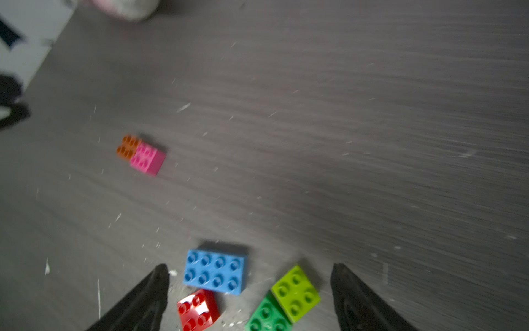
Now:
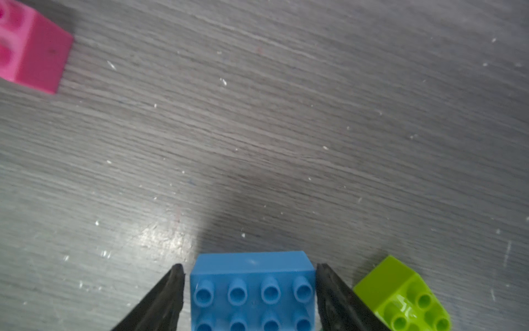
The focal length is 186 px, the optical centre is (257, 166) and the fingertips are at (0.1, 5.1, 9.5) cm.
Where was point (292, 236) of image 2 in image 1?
[240, 244]
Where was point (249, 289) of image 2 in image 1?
[211, 259]
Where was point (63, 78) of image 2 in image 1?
[159, 169]
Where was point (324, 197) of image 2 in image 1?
[258, 224]
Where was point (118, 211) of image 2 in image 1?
[167, 224]
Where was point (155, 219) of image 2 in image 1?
[180, 229]
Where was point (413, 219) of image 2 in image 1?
[311, 241]
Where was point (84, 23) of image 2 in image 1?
[170, 150]
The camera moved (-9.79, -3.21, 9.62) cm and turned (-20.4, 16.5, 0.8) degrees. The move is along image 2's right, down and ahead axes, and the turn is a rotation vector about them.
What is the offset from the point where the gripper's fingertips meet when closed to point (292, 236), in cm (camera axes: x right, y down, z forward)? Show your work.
Match in image 1: (240, 244)
Lens distortion: small
Without the rotation = (240, 244) rotated by (20.4, -16.5, -0.8) degrees = (187, 176)
Disparity in x = 187 − 292 = -105 px
Pixels from centre = 187 − 257 = -70 px
Depth = (focal length × move right − pixels from centre × move ahead) / disparity = (186 × (-9.79) − (-70) × 9.62) / (-105) = (-1820.94 − (-673.4)) / (-105) = -1147.54 / (-105) = 10.9 cm
Right of the camera ≈ 2.1 cm
Down from the camera ≈ 3.9 cm
From the fingertips = (right, down, depth) − fingertips = (2.1, 3.9, 10.9) − (0.1, 5.1, 9.5) = (2.0, -1.2, 1.4) cm
Would closing now pinch that exact spot? no
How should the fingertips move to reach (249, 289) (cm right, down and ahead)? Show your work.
Match in image 1: (211, 259)
Lens distortion: small
Without the rotation = (211, 259) rotated by (20.4, -16.5, -0.8) degrees = (157, 193)
Disparity in y = 193 − 289 = -96 px
Pixels from centre = 193 − 166 = 27 px
Depth = (focal length × move down − pixels from centre × move ahead) / disparity = (186 × (-3.21) − 27 × 9.62) / (-96) = (-597.06 − 259.74) / (-96) = -856.8 / (-96) = 8.9 cm
Right of the camera ≈ -0.4 cm
Down from the camera ≈ 5.5 cm
From the fingertips = (right, down, depth) − fingertips = (-0.4, 5.5, 8.9) − (0.1, 5.1, 9.5) = (-0.5, 0.4, -0.6) cm
Would closing now pinch that exact spot? yes
